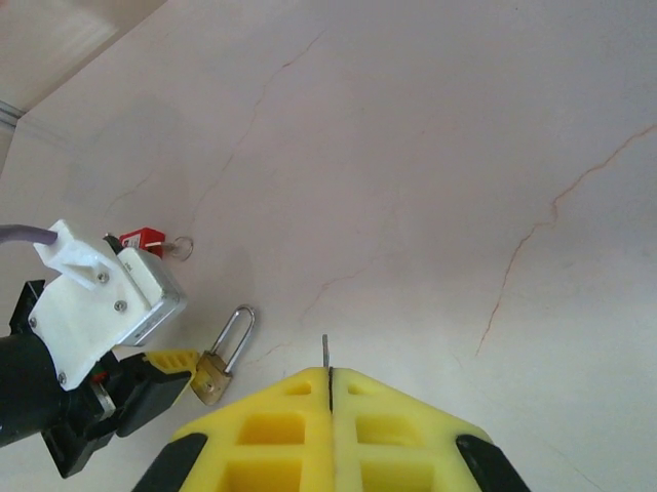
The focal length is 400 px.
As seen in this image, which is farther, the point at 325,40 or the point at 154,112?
the point at 154,112

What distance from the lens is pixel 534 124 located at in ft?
0.721

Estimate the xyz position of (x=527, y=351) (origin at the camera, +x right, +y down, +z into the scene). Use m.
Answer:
(0.095, 0.050, 0.191)

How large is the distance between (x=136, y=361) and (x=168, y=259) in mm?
140

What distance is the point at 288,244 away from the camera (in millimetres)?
293

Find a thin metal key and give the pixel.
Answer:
[325,352]

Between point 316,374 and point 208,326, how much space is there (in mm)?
247

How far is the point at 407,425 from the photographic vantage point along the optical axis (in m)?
0.071

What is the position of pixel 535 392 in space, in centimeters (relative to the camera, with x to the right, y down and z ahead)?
(9.6, 6.7, 18.4)

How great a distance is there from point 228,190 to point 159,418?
193 mm

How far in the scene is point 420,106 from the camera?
0.869 ft

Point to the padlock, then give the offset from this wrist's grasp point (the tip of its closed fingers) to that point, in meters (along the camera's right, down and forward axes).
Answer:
[218, 372], offset (-0.078, 0.056, 0.190)

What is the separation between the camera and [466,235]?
0.732ft

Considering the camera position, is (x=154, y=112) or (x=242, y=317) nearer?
(x=242, y=317)

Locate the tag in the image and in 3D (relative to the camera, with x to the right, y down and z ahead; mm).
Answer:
[139, 239], at (-171, -6, 366)

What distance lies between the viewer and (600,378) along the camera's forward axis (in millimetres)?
172

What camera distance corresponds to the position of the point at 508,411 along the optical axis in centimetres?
18.7

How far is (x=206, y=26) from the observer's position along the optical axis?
18.07 inches

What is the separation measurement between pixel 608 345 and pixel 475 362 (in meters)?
0.057

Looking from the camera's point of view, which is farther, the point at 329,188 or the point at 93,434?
the point at 329,188
